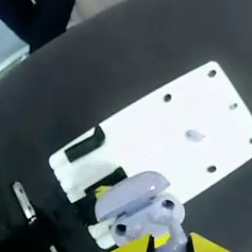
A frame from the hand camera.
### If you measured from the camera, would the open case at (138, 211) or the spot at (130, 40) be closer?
The open case at (138, 211).

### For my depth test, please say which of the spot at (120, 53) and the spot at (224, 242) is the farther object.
The spot at (120, 53).

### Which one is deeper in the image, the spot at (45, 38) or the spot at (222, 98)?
The spot at (45, 38).

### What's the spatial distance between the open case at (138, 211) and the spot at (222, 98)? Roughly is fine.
25 cm.

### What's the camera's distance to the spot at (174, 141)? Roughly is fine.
31 cm.

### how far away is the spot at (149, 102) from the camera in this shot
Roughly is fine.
33 cm.

